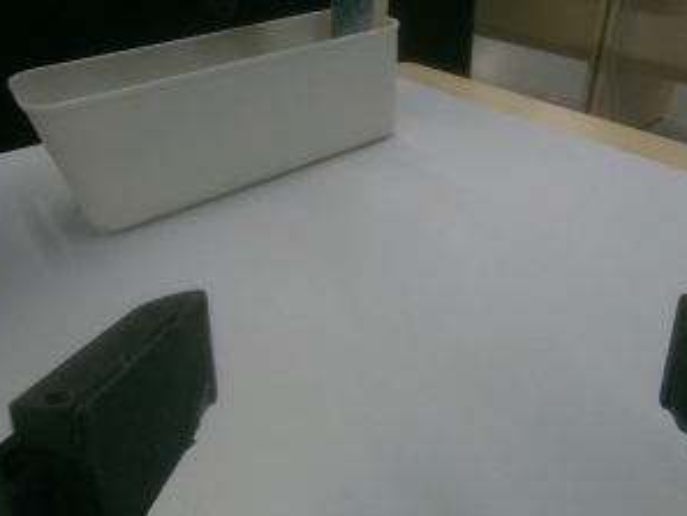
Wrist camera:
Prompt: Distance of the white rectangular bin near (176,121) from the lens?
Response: Roughly 13.2 in.

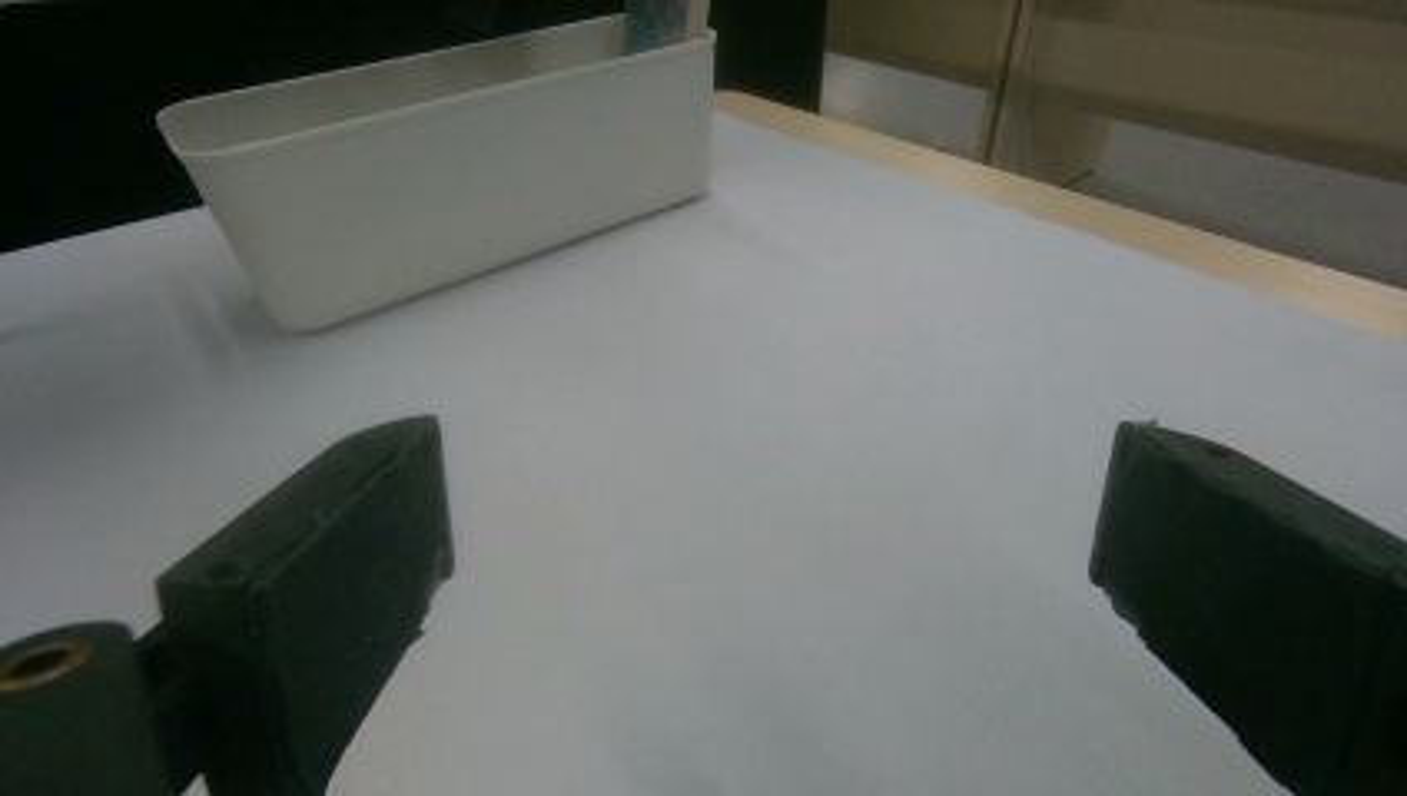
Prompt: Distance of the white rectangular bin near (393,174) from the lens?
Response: Roughly 13.2 in.

